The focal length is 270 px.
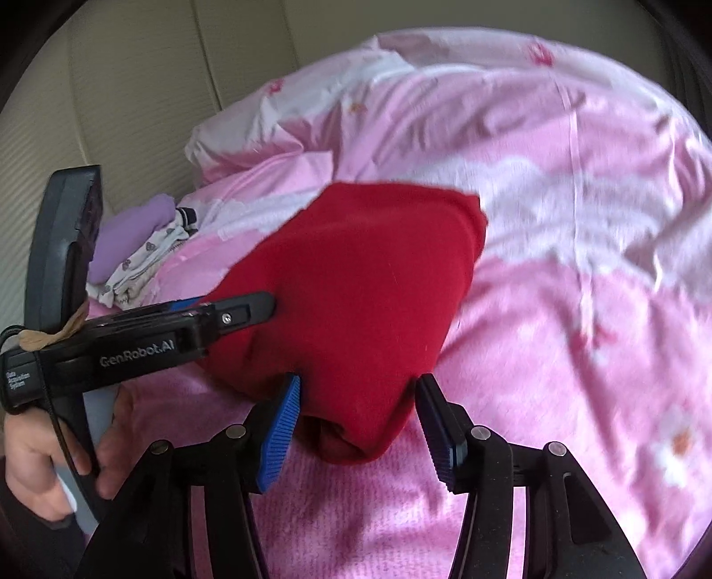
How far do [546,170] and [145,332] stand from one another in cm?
35.1

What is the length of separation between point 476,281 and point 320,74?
0.57 m

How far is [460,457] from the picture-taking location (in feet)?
0.22

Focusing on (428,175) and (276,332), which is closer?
(276,332)

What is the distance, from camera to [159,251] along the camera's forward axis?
1.272 feet

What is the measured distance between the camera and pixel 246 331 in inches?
5.78

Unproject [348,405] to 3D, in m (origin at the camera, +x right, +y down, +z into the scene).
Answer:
(-0.005, 0.039, 0.105)

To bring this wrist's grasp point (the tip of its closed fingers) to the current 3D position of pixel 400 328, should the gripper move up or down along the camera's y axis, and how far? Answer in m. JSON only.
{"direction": "up", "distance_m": 0.026}

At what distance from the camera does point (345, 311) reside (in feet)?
0.41

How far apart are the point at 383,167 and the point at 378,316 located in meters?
0.33

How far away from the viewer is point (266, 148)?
511 mm

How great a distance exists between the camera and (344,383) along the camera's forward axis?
109 millimetres

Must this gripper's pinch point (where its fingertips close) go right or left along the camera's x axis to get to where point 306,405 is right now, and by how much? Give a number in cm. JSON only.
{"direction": "left", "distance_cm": 2.4}

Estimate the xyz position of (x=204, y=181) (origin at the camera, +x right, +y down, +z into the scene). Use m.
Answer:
(-0.445, -0.357, 0.629)

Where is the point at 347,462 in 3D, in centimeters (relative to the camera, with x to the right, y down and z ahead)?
(-0.6, 7.6, 11.8)

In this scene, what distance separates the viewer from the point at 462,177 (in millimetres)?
256

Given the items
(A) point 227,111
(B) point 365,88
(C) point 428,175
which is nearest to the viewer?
(C) point 428,175

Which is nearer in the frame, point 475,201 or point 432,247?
point 432,247

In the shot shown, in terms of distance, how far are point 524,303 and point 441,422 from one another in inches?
5.55

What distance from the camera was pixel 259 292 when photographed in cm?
14.5

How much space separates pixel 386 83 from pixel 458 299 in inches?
16.65

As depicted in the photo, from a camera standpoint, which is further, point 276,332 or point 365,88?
point 365,88

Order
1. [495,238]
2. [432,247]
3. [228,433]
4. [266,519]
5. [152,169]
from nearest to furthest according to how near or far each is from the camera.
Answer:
[228,433] < [266,519] < [432,247] < [495,238] < [152,169]

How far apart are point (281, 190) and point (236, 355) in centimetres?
35.9

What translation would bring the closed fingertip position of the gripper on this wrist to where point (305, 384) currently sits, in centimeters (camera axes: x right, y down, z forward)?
(-2.4, -0.4, -1.8)

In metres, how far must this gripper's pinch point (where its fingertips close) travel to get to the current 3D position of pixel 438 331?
0.05

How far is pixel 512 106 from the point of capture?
0.814 feet
